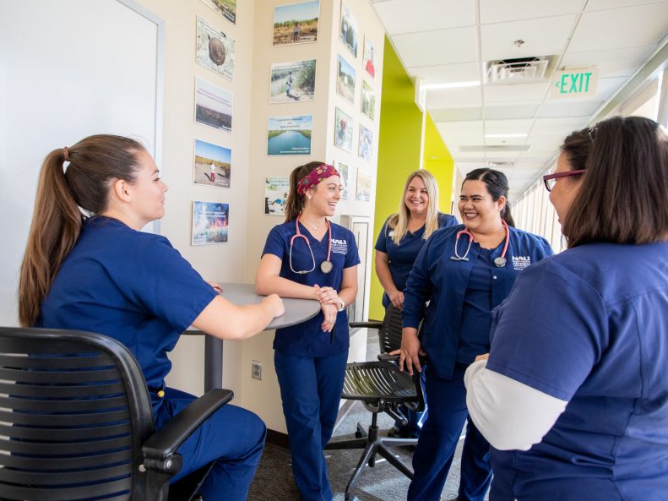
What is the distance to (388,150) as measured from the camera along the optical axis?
4824 millimetres

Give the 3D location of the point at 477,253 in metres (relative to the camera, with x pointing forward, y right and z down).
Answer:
(1.57, 0.58, 0.01)

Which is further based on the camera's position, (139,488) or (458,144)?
(458,144)

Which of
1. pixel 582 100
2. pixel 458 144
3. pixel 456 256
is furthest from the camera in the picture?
pixel 458 144

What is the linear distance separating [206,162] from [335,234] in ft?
2.49

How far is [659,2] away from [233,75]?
9.89ft

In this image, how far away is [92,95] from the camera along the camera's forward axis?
137cm

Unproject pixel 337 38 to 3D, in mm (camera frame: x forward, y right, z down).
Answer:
(2238, 19, -1224)

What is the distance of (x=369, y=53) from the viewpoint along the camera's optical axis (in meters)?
2.88

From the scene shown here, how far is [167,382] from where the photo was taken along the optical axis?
185cm

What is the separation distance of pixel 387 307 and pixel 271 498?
45.1 inches

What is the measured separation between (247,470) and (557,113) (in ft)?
19.3

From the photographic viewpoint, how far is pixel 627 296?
687 mm

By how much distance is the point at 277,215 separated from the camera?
2.27m

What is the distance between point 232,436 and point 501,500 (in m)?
0.67

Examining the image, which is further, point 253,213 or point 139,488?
point 253,213

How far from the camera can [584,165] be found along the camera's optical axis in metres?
0.87

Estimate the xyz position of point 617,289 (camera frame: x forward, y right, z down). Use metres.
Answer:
(0.69, 0.50, 0.07)

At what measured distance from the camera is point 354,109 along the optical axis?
2.61 metres

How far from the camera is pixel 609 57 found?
3590 mm

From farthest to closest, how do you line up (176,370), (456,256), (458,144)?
1. (458,144)
2. (176,370)
3. (456,256)

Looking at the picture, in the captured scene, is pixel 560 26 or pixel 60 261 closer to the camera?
pixel 60 261

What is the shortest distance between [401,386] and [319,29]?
6.57 ft
